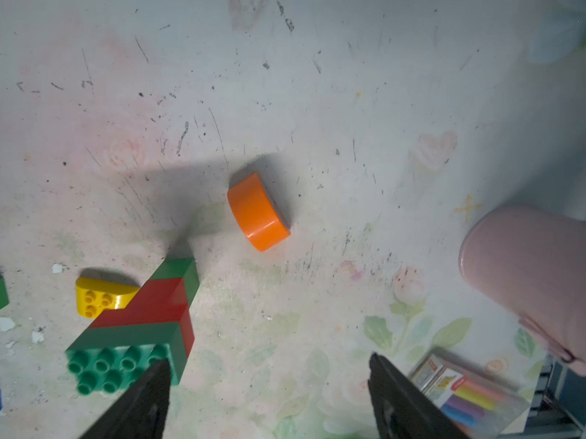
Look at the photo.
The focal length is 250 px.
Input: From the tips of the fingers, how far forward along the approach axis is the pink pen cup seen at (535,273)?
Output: 101 millimetres
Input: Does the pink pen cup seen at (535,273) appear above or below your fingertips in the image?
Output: above
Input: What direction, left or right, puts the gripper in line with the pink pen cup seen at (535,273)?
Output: right
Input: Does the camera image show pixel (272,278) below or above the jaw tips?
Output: above
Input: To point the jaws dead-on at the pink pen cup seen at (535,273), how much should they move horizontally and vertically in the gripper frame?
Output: 217 millimetres right, then 31 millimetres down
